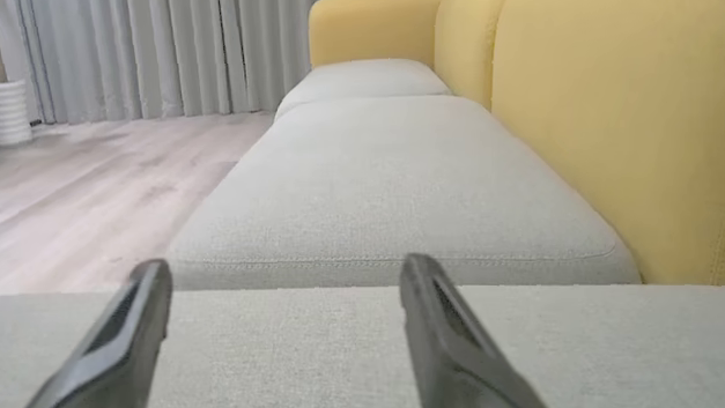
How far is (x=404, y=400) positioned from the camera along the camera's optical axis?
32.2cm

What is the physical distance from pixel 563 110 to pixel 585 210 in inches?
11.84

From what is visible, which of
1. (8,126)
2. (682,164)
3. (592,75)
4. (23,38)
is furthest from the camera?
(23,38)

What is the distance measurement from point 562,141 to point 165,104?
3.283 m

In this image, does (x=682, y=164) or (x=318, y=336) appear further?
(x=682, y=164)

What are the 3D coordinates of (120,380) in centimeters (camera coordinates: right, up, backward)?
(-3.4, -2.5, -7.5)

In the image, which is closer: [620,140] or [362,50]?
[620,140]

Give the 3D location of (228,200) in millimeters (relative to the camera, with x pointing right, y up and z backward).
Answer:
(-190, 5, -790)

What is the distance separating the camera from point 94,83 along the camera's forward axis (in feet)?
12.185

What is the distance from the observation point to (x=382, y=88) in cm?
187.4

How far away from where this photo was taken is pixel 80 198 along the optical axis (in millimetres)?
2060

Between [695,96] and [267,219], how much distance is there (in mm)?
471

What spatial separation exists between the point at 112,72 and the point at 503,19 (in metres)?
3.015

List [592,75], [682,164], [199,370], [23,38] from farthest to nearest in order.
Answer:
[23,38]
[592,75]
[682,164]
[199,370]

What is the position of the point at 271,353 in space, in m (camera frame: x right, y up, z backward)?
(-0.060, -0.099, -0.370)

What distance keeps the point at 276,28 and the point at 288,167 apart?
297.0 cm

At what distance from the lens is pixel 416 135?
107.3cm

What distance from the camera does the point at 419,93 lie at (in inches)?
69.73

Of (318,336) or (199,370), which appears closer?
(199,370)

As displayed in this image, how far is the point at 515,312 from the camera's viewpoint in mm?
437

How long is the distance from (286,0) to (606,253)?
329.6 cm

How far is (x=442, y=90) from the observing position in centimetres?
185.2

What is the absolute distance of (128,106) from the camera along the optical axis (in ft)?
12.344
